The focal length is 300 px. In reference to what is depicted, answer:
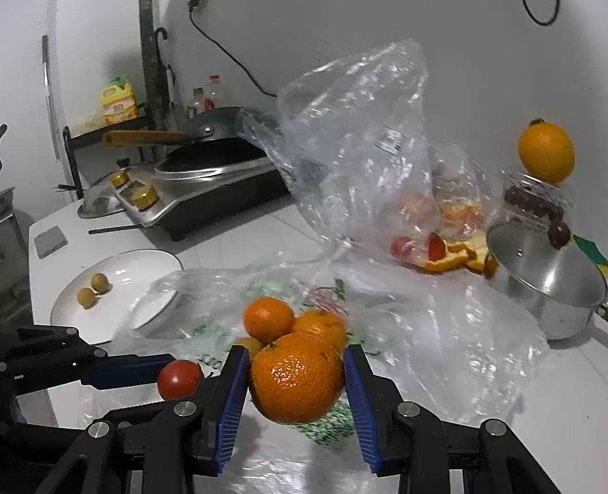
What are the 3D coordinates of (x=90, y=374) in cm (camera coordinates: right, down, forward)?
(-11.3, 6.5, 11.8)

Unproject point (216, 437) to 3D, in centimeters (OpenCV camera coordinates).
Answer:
(-2.3, 5.0, 6.5)

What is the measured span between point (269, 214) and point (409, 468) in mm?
480

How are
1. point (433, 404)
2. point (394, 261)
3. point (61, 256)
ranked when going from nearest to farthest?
point (433, 404), point (394, 261), point (61, 256)

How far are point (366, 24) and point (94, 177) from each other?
49.20 inches

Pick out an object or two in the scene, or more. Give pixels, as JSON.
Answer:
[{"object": "tabletop", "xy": [590, 418]}]

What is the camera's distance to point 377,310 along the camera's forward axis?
0.227 metres

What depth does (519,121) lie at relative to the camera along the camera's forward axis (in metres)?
0.399

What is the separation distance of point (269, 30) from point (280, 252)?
2.154 feet

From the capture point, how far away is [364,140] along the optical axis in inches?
13.58

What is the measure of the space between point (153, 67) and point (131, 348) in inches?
48.36

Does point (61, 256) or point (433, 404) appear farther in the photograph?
point (61, 256)

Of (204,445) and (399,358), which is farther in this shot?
(399,358)

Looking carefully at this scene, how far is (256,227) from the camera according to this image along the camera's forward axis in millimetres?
473

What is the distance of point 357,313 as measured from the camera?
24.1cm

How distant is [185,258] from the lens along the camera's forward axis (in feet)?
1.309

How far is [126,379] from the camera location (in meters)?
0.133

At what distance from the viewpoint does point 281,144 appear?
1.594ft
